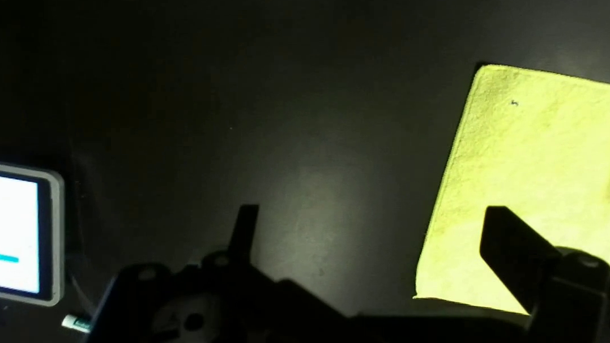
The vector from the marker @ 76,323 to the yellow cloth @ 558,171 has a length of 72.5 centimeters.
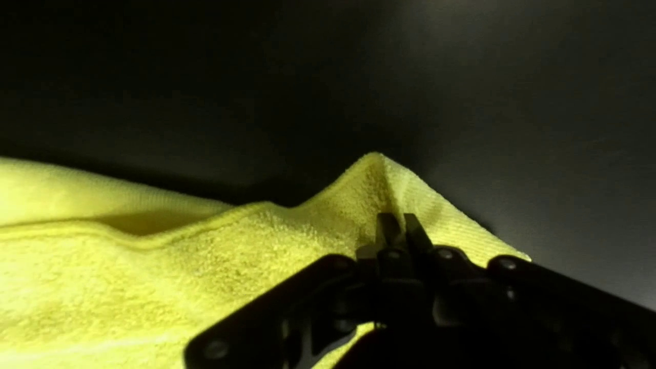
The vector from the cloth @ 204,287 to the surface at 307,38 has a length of 12.3 centimeters.
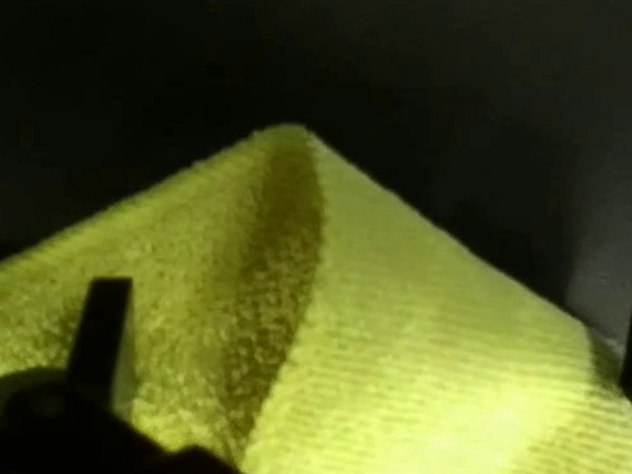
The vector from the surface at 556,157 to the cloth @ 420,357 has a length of 5.0 centimeters.
